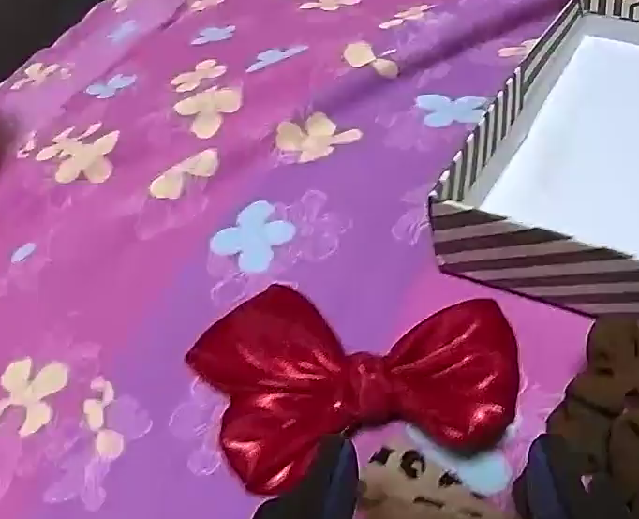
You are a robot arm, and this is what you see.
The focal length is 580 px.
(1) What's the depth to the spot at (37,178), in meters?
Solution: ~0.33 m
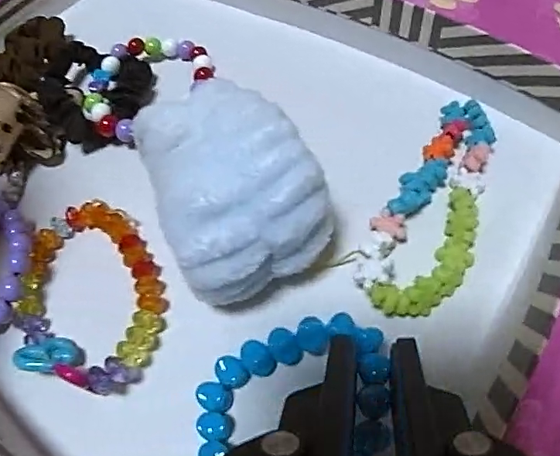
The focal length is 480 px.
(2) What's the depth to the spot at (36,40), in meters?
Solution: ~0.23 m
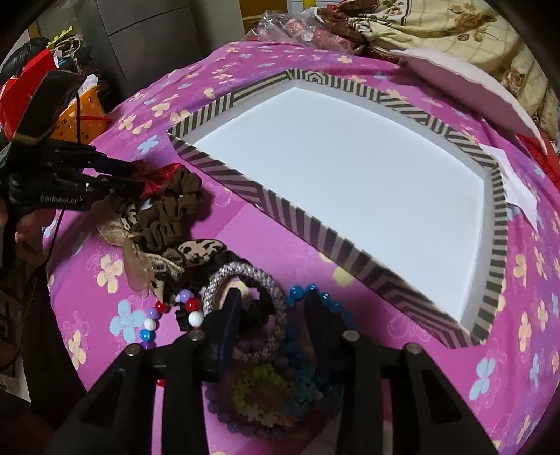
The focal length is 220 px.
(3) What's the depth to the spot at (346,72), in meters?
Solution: ~0.31 m
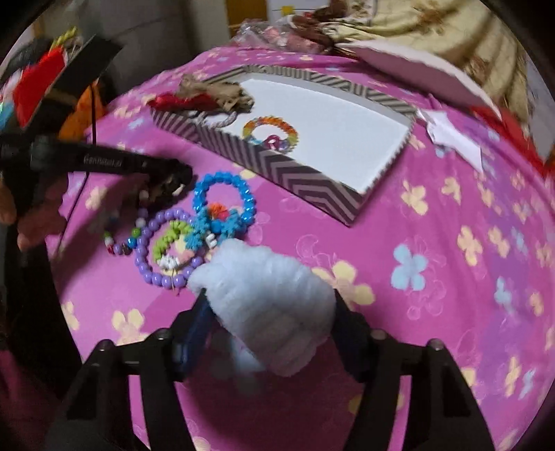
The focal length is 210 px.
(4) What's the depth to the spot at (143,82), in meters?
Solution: ~0.87 m
